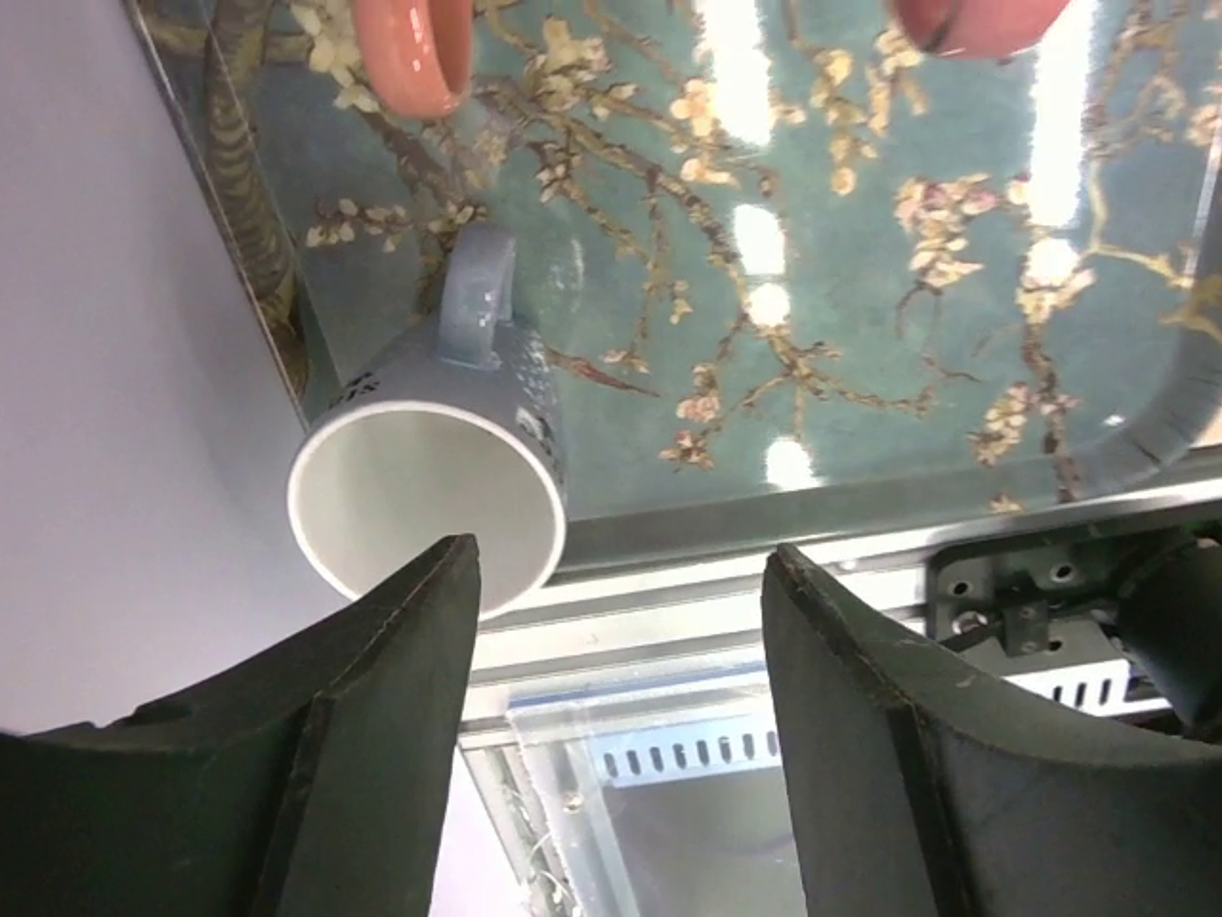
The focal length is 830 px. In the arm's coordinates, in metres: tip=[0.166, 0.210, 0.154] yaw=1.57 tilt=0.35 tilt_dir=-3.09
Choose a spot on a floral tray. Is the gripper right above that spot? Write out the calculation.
Floral tray: pixel (888, 272)
Spot straight below the gripper: (622, 312)
Error right in the image ~ 0.085 m
Error up in the image ~ 0.012 m
Image right, in the arm's axes = (cos(yaw), sin(yaw)) = (cos(1.57), sin(1.57)) = (0.001, 1.000)
Image up, in the arm's axes = (-sin(yaw), cos(yaw)) = (-1.000, 0.001)
Move = error right * image right + error up * image up = 0.085 * (0.001, 1.000) + 0.012 * (-1.000, 0.001) = (-0.012, 0.085) m
Goal = tip + move = (0.166, 0.210) + (-0.012, 0.085) = (0.154, 0.295) m
Length of the move = sqrt((-0.012)**2 + 0.085**2) = 0.086 m
Lined up (within 0.02 m)? 0.086 >= 0.02, so no
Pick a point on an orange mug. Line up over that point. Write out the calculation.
Orange mug: pixel (400, 46)
Spot straight below the gripper: (622, 312)
Error right in the image ~ -0.040 m
Error up in the image ~ 0.082 m
Image right, in the arm's axes = (cos(yaw), sin(yaw)) = (cos(1.57), sin(1.57)) = (0.001, 1.000)
Image up, in the arm's axes = (-sin(yaw), cos(yaw)) = (-1.000, 0.001)
Move = error right * image right + error up * image up = -0.040 * (0.001, 1.000) + 0.082 * (-1.000, 0.001) = (-0.082, -0.040) m
Goal = tip + move = (0.166, 0.210) + (-0.082, -0.040) = (0.084, 0.170) m
Length of the move = sqrt((-0.082)**2 + (-0.040)**2) = 0.091 m
Lined up to begin with (within 0.02 m)? 0.091 >= 0.02, so no
